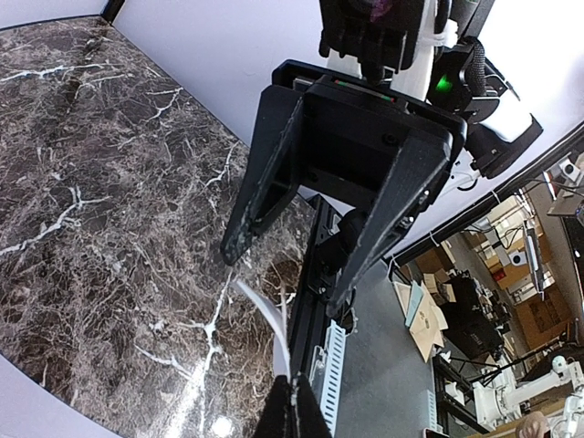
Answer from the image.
Question: Depth of the surface at (265, 185) from the viewer in cm?
Answer: 12.7 centimeters.

Question: Depth of the surface at (259, 157) from the viewer in cm?
Answer: 12.8 centimeters.

Question: Depth of the surface at (410, 279) from the viewer in cm?
Answer: 90.1 centimeters.

